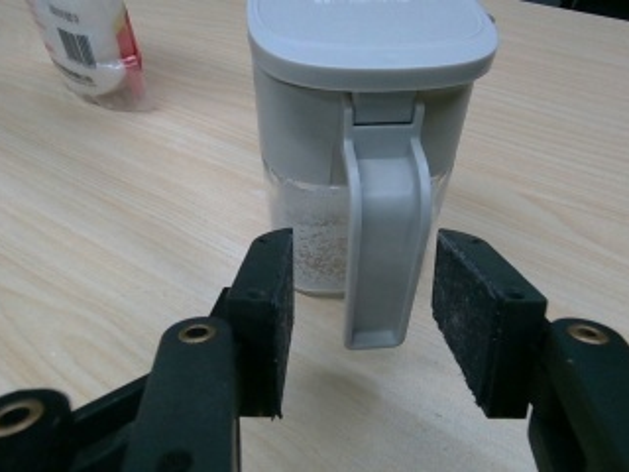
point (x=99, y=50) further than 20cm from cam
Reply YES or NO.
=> YES.
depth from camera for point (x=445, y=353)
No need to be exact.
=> 18cm.
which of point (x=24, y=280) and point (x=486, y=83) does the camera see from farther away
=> Point (x=486, y=83).
